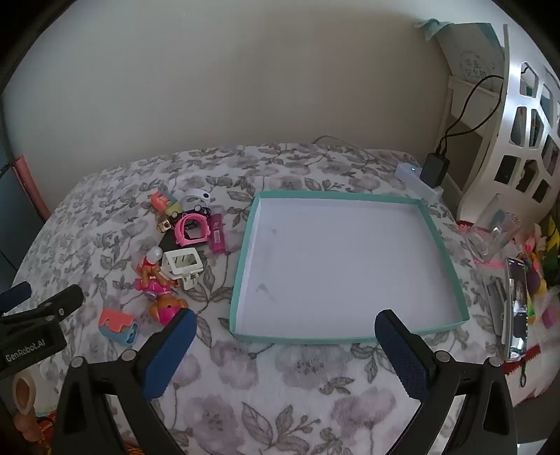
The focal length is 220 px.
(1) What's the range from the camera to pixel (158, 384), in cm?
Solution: 6.0 cm.
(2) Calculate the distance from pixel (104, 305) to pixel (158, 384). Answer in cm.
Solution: Approximately 30.3 cm.
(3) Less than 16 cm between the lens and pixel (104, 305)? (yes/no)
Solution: No.
